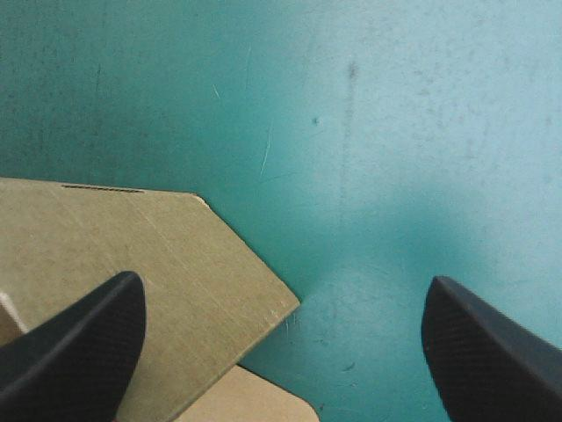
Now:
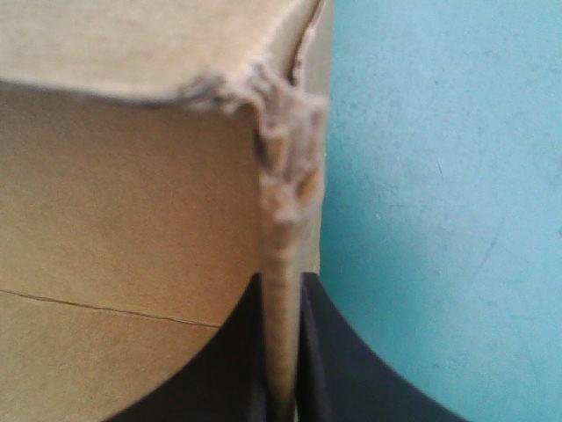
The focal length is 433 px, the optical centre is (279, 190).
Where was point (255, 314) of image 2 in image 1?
on the gripper
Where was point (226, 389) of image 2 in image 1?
on the gripper
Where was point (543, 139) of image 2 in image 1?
[284, 43]
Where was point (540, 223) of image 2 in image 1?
[295, 117]
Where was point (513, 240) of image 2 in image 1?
[277, 138]
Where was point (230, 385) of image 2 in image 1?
on the gripper
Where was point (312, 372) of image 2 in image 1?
on the gripper
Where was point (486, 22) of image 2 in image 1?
out of view
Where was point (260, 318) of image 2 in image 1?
on the gripper
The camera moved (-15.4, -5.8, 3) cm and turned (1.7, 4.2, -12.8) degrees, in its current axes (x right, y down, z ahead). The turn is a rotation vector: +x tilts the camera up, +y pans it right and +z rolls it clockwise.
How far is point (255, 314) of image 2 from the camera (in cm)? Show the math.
In image 1: it moves with the camera, so can't triangulate
Depth ≈ 9.4 cm
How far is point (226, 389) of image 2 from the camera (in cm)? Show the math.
In image 1: it moves with the camera, so can't triangulate
Depth ≈ 6.7 cm
